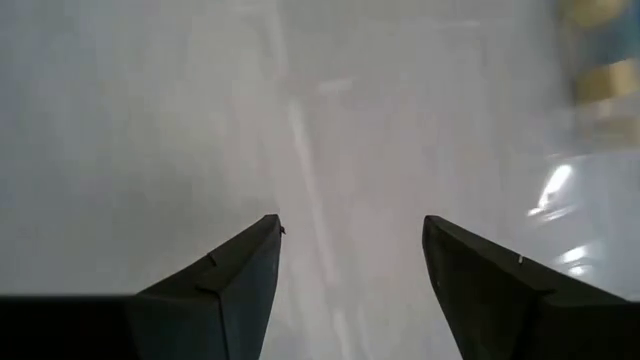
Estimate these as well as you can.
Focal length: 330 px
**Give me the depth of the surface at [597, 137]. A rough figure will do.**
The surface at [597, 137] sits 0.31 metres from the camera.

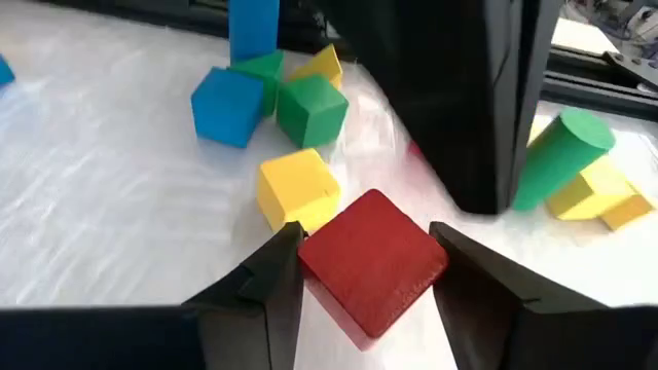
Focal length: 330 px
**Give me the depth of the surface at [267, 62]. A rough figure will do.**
The surface at [267, 62] sits 0.20 metres from the camera.

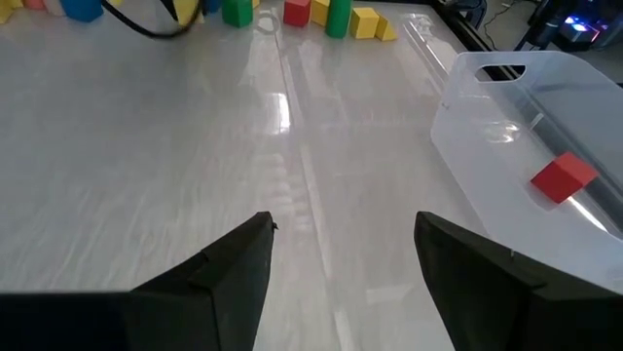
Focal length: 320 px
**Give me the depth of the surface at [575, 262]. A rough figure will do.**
The surface at [575, 262] sits 0.20 metres from the camera.

